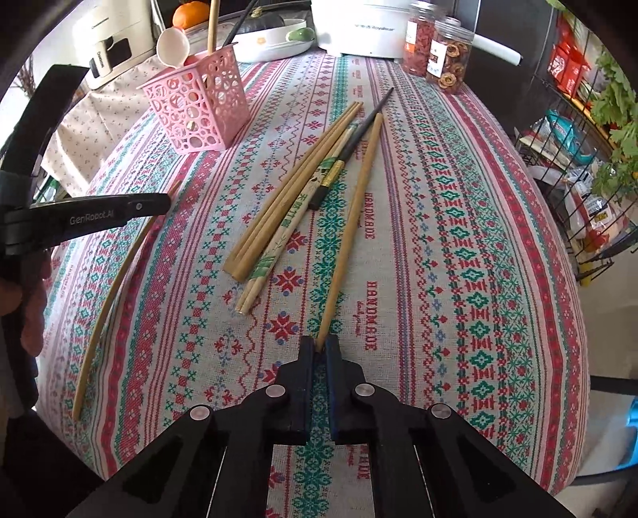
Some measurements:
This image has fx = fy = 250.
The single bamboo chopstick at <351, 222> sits 6.1 inches from the camera.
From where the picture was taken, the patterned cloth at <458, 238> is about 5.9 inches away.
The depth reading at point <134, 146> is 9.3 inches.
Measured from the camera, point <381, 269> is 5.7 inches away.
